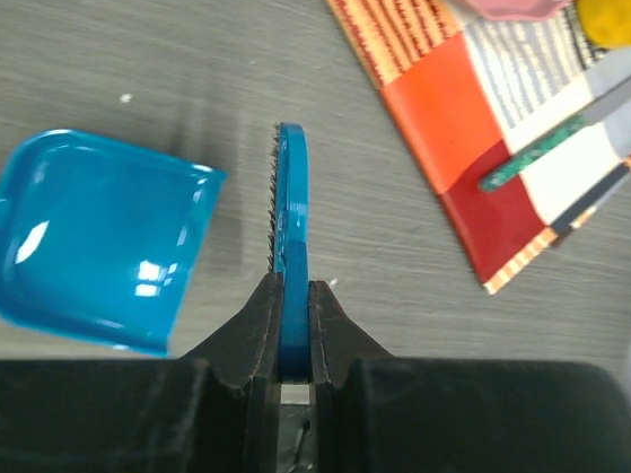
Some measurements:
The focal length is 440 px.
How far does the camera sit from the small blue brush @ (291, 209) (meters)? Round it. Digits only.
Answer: 0.16
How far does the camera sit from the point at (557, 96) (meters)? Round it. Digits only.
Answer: 0.37
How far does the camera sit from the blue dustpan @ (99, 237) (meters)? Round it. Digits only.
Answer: 0.26
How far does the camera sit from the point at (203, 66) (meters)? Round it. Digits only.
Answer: 0.27
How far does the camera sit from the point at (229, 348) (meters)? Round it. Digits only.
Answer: 0.09
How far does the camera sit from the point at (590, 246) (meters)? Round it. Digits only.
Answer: 0.42
